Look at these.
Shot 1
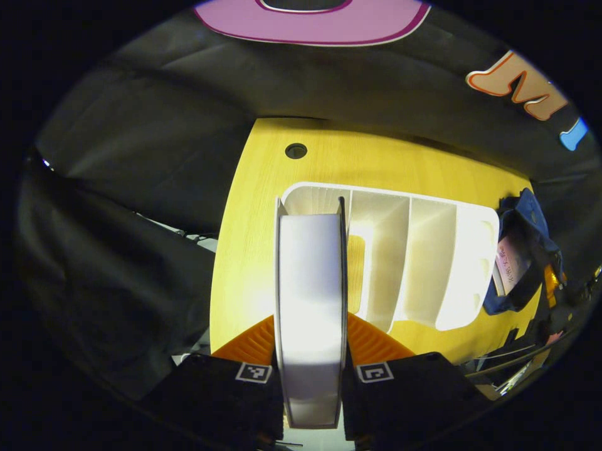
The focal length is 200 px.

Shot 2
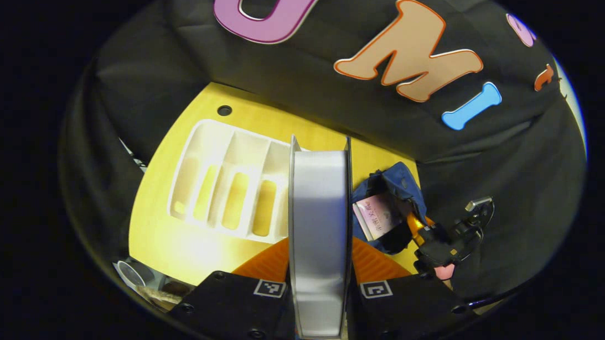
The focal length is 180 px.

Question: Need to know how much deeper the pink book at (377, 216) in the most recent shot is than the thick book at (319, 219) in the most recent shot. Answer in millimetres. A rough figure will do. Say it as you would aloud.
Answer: four hundred forty-seven millimetres

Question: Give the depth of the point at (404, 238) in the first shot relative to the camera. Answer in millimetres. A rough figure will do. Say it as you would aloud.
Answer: two hundred fifty-three millimetres

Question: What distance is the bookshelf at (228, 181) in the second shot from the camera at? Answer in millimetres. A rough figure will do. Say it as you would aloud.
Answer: four hundred eighty-four millimetres

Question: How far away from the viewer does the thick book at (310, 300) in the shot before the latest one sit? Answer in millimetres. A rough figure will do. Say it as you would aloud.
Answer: one hundred eight millimetres

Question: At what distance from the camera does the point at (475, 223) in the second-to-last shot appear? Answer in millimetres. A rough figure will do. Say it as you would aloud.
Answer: two hundred thirty-four millimetres

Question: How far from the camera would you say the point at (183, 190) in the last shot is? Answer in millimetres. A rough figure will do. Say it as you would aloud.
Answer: three hundred forty-two millimetres

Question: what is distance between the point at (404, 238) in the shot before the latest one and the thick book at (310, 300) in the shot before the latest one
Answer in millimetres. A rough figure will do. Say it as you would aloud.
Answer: two hundred two millimetres

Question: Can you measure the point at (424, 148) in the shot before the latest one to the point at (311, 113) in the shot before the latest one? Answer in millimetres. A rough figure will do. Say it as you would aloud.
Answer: three hundred forty-seven millimetres

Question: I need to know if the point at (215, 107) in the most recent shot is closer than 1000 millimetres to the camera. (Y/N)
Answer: Y

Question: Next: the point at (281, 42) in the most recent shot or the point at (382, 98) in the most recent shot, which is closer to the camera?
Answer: the point at (281, 42) in the most recent shot

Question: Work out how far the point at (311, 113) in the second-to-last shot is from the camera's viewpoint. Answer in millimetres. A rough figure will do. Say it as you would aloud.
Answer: three hundred eighty-eight millimetres

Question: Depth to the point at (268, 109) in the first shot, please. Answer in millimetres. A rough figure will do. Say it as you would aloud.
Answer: three hundred seventy-seven millimetres

